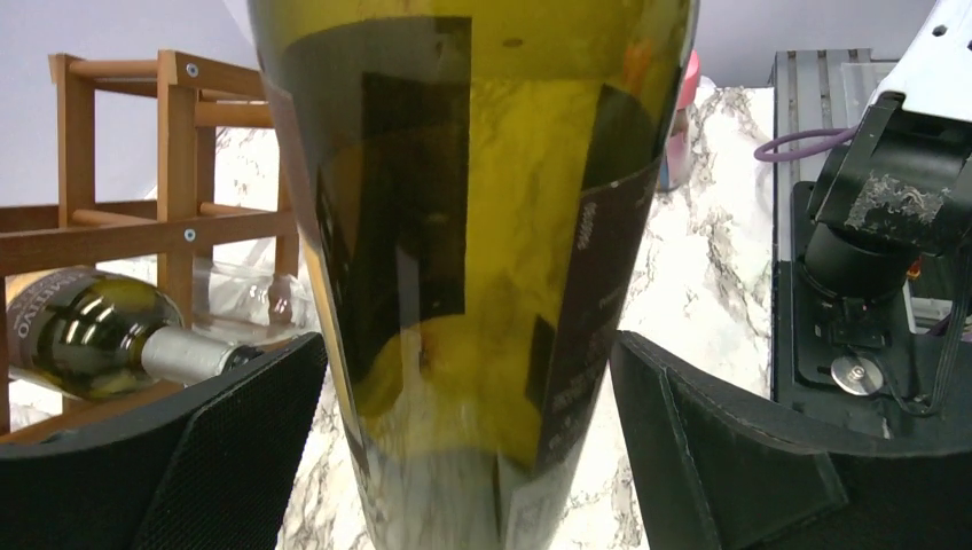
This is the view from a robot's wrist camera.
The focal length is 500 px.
Euclidean distance to the brown label at (x=616, y=203) from fingertips: 0.076 meters.
end effector lateral offset to the wine bottle at (x=99, y=340): Left 0.208 meters.
fingers to the wine bottle at (x=99, y=340) forward along the gripper's pointing direction: 0.069 meters.
